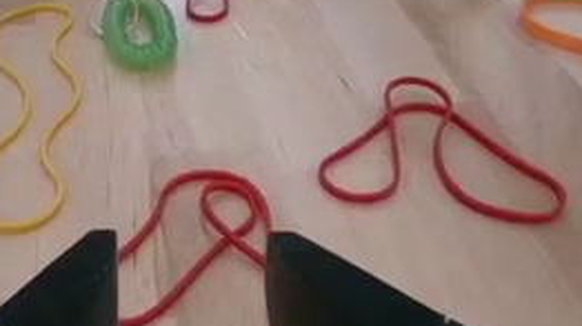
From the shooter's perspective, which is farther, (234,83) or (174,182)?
(234,83)

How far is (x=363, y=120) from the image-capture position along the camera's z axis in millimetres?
300

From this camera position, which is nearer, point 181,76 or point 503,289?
point 503,289

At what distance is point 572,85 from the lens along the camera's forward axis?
1.093 feet

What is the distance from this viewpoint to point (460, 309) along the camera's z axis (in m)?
0.236

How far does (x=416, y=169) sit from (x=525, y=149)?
4.5cm

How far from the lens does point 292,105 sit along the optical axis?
30.3 centimetres

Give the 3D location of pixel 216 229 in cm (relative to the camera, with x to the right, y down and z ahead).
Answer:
(-2.6, 2.3, 24.6)

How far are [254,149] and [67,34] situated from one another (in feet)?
0.382

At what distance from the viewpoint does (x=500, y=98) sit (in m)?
0.321

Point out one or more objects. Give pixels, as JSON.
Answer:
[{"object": "red band", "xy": [196, 231]}]

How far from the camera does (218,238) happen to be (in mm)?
245

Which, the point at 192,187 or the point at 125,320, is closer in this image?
the point at 125,320

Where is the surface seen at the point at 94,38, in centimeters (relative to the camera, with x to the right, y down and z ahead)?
(-9.2, -5.9, 32.6)

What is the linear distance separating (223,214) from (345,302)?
0.566 ft

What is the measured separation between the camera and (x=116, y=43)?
315 millimetres

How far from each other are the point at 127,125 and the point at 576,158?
17.0 centimetres

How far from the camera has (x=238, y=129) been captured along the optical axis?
0.288 metres
